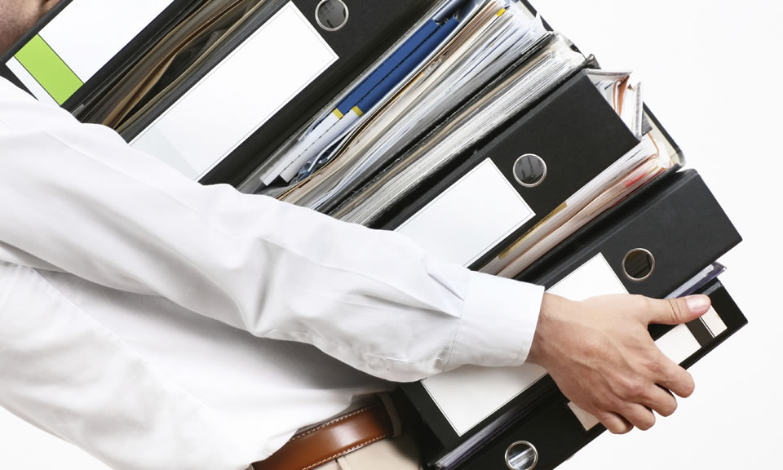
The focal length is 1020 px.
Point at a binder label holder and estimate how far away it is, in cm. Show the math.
Position in the image: (473, 207)
Opposite edges: (416, 241), (517, 192)
Size in pixels = √((517 − 416)² + (241 − 192)²) = 112 px
Real size ≈ 9.0 cm
Distance from the camera = focal length × real size ÷ size in pixels = 1020 × 9.0 ÷ 112 = 82.0 cm
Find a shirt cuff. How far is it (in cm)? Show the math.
Position in the image: (496, 322)
Opposite edges: (449, 370), (520, 281)
Size in pixels = √((520 − 449)² + (370 − 281)²) = 114 px
Real size ≈ 8.6 cm
Distance from the camera = focal length × real size ÷ size in pixels = 1020 × 8.6 ÷ 114 = 76.9 cm
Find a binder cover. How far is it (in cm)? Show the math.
Position in the image: (538, 132)
Opposite edges: (421, 242), (612, 110)
Size in pixels = √((612 − 421)² + (242 − 110)²) = 232 px
Real size ≈ 18.3 cm
Distance from the camera = focal length × real size ÷ size in pixels = 1020 × 18.3 ÷ 232 = 80.5 cm
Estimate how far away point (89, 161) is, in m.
0.729
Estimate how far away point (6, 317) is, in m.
0.735
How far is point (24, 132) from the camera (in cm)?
71.4
